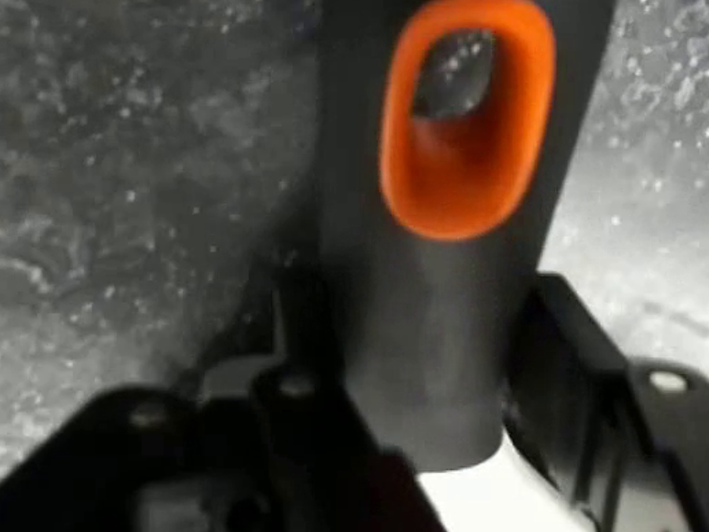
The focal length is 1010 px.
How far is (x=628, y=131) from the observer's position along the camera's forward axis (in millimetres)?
197

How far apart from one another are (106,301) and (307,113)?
68 mm

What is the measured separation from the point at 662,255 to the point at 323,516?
139 mm

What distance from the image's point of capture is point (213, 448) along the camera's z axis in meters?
0.121

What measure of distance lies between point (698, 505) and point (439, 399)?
68 millimetres

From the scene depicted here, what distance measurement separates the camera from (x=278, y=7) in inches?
7.08

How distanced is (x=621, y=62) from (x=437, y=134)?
0.055m

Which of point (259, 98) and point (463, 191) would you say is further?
point (259, 98)

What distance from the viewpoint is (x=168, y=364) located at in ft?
0.778

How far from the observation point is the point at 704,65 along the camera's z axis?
189 millimetres

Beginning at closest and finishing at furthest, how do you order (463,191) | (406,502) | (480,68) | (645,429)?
1. (406,502)
2. (645,429)
3. (463,191)
4. (480,68)

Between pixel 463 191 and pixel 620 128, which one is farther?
pixel 620 128

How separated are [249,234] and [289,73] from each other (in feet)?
0.130

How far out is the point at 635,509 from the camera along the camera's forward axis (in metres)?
0.118

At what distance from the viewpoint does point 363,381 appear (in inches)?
6.54

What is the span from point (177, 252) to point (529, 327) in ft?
0.279

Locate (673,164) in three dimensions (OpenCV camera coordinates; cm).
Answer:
(6.1, -2.0, 20.2)

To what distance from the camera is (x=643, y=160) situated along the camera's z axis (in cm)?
20.2

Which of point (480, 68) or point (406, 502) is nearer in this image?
point (406, 502)

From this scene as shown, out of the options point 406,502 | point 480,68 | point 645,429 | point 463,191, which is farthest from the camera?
point 480,68

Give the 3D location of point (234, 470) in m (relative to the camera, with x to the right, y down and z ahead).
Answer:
(-0.014, 0.024, 0.118)

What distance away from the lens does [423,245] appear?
0.483 ft

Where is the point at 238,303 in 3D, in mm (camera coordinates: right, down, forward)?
(-26, 8, 225)
